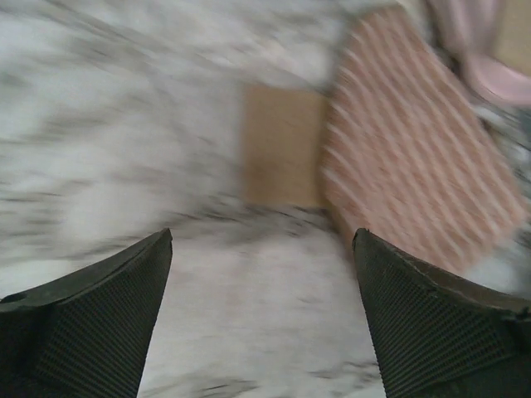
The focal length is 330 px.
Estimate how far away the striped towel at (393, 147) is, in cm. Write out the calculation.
Real size ~ 19.2 cm
Edge pixels: (342, 60), (465, 268)
Size in pixels = sqrt((465 - 342)**2 + (268 - 60)**2) = 242 px
Distance from the camera = focal length * real size / size in pixels = 330 * 19.2 / 242 = 26.2 cm
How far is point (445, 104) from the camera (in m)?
0.271
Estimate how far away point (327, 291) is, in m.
0.245
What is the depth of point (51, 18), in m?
0.253
